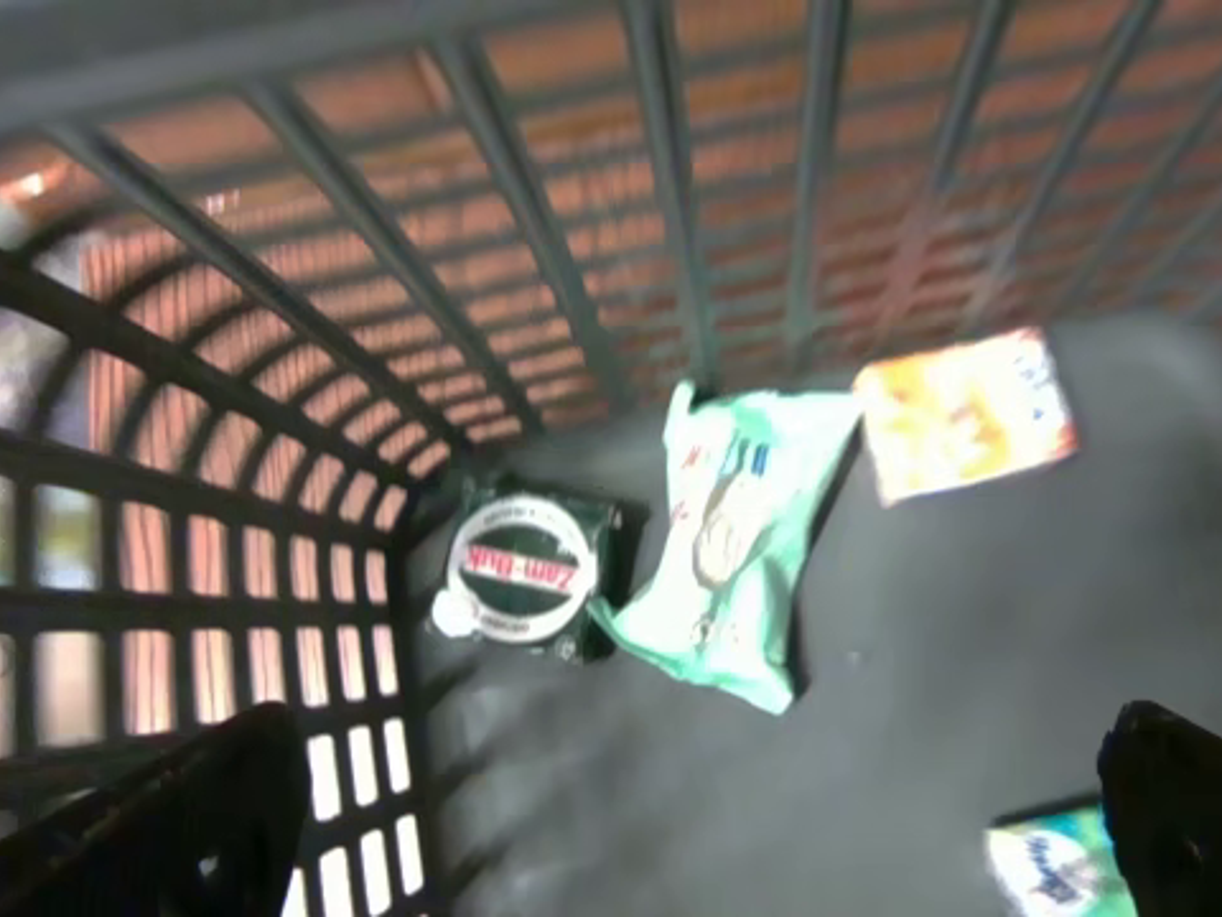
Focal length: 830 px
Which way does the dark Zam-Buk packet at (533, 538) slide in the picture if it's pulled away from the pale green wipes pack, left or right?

Left

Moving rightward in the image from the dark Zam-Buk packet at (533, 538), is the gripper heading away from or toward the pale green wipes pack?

Toward

